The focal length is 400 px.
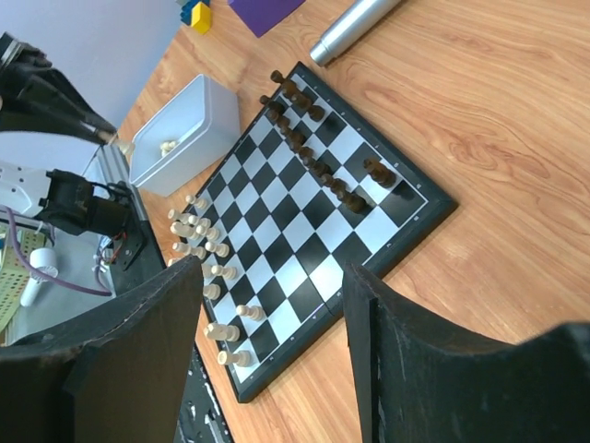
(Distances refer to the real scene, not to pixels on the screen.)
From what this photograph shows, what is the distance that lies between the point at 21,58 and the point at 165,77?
0.485 m

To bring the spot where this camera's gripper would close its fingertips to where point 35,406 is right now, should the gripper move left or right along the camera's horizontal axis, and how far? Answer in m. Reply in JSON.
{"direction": "left", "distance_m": 0.027}

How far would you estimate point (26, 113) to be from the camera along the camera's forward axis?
0.329 meters

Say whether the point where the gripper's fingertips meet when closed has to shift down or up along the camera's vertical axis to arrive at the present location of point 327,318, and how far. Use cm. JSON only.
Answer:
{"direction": "down", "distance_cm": 7.1}

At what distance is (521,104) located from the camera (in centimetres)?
31.4

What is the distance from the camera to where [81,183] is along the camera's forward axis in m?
0.626

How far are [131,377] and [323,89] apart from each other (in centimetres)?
41.0

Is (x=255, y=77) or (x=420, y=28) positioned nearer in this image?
(x=420, y=28)

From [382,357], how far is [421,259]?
26.1cm

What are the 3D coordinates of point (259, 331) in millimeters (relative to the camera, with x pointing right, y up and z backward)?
(-36, -112, -404)

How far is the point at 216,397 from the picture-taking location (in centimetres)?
44.5

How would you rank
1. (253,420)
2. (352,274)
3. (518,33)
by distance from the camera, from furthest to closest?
(253,420) → (518,33) → (352,274)

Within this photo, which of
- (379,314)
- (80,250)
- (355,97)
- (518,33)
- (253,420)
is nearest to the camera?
(379,314)

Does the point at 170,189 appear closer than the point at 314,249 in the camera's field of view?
No

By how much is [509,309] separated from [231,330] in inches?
10.33

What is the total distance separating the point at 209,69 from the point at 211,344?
0.455 m

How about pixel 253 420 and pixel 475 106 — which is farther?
pixel 253 420

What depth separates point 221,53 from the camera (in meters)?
0.658

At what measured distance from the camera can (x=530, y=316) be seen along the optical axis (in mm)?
271

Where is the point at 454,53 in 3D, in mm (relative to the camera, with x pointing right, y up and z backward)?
(147, 155, -365)

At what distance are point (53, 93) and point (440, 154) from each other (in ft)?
1.122

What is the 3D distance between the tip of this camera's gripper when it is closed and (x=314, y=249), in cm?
24.1

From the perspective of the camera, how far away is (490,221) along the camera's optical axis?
30.4 cm

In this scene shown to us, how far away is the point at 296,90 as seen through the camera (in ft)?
1.415

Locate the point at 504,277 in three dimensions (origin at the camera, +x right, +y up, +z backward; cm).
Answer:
(15.1, -4.0, -28.8)

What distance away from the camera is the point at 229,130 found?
1.768ft

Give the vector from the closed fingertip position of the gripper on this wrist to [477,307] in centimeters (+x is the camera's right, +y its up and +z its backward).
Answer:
(14.4, -4.6, -14.4)
